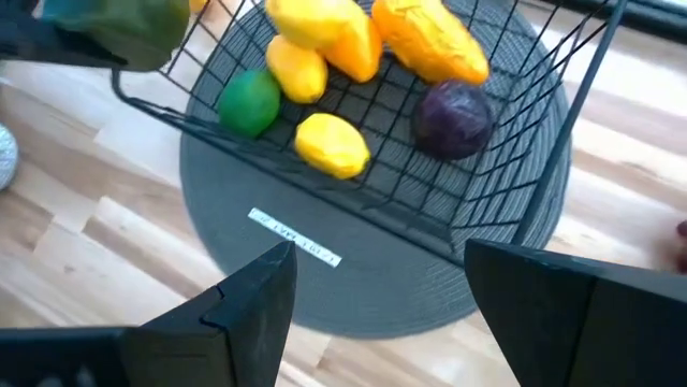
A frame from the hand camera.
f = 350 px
Query: How far does the dark purple fruit @ [452, 116] lie from the point of view of this shot?
Result: 267 millimetres
Query: Pixel [240, 288] is how far from the dark purple fruit @ [452, 116]?
Result: 233 millimetres
Query: Roughly how far is the round grey disc @ [354, 268] from pixel [170, 149] in the actual scene?
Result: 229 millimetres
Query: From the camera's point of view, is pixel [462, 112] or the round grey disc @ [354, 268] farther away?
Result: the round grey disc @ [354, 268]
Query: How far back from the lens is pixel [240, 288]?
Result: 72 millimetres
Query: What's nearer the camera in this picture, pixel [554, 300] or pixel [417, 163]?
Result: pixel [554, 300]
Query: is the camera less than 200 millimetres away from pixel [506, 346]
True or false?
Result: true
Query: Camera distance of pixel [170, 149]?
Result: 362 millimetres
